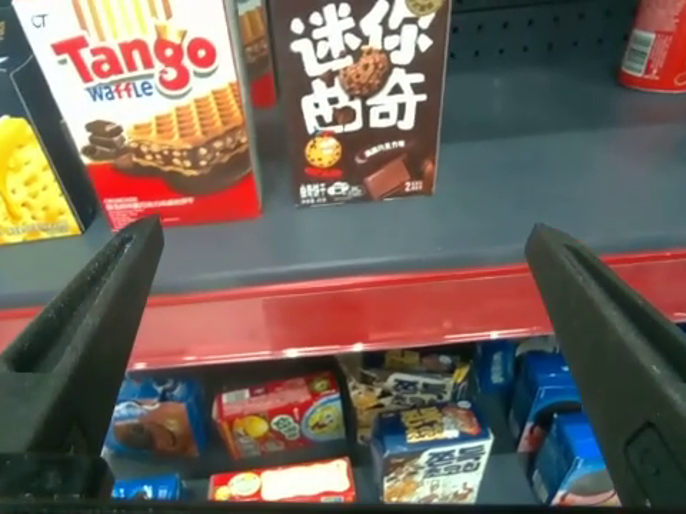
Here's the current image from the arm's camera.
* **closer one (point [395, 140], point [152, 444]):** point [395, 140]
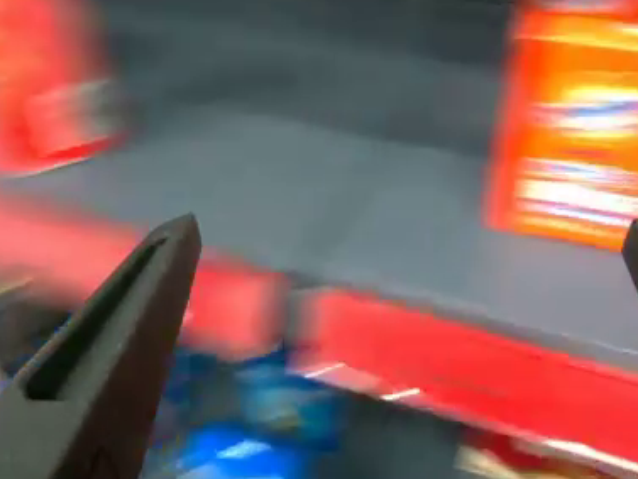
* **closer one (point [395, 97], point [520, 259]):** point [520, 259]
